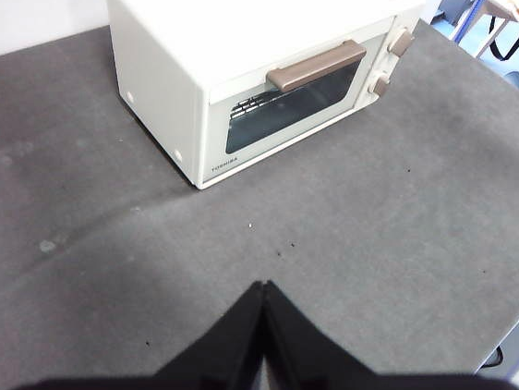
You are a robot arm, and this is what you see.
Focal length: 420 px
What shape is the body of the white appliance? It is shaped like a rectangular box.
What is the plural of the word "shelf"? The plural of "shelf" is "shelves".
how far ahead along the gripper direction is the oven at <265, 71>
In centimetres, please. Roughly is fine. It's 37 cm.
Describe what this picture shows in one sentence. A white toaster oven with a brownish handle and knobs sits on a dark grey tabletop, with a dark, blurry gripper at the bottom edge of the view.
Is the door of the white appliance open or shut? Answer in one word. Shut
